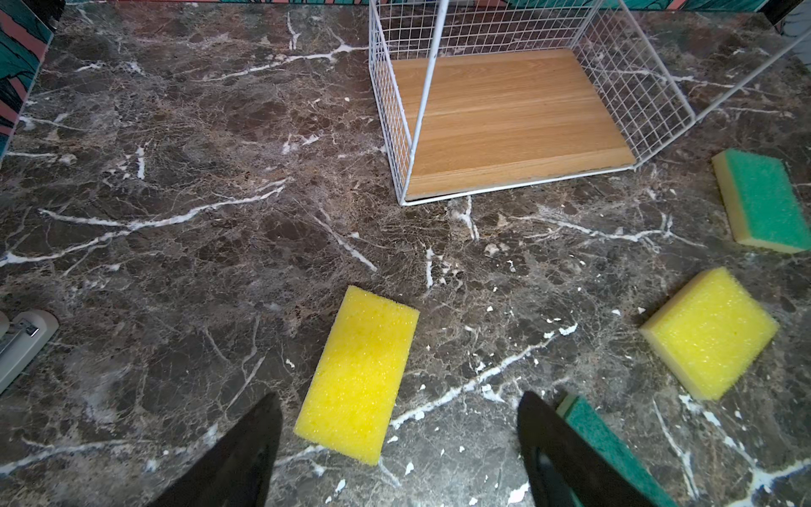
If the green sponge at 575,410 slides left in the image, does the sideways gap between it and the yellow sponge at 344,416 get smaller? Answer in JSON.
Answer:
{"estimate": "yes"}
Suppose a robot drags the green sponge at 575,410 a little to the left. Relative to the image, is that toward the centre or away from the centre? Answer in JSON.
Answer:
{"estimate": "toward the centre"}
